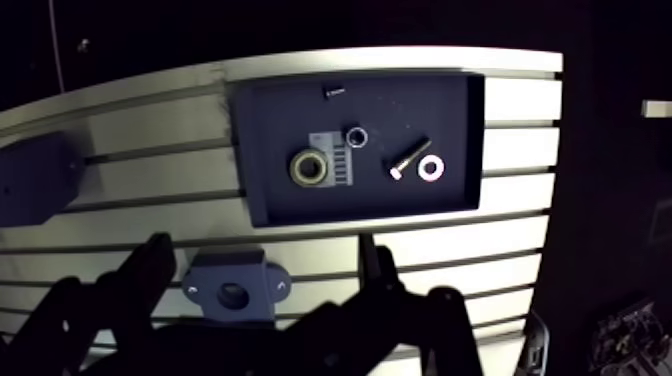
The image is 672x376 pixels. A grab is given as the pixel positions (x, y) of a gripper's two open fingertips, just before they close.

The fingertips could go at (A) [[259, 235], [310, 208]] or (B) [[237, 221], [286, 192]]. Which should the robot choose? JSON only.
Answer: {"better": "B", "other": "finger_hits_object"}

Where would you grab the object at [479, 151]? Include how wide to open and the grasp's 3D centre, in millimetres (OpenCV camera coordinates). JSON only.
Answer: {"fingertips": [[367, 198], [368, 223]], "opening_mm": 25, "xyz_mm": [33, 12, 354]}

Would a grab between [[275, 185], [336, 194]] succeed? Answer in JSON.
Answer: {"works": false, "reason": "slips"}

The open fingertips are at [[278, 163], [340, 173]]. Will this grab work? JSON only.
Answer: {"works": true}

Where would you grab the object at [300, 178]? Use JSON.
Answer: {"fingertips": [[279, 165], [340, 167]]}

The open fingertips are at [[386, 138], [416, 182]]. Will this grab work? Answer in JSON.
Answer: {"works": true}

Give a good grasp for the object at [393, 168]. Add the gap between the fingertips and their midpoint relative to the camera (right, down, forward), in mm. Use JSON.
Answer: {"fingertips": [[400, 142], [417, 169]], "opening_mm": 30, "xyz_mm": [69, -38, 338]}

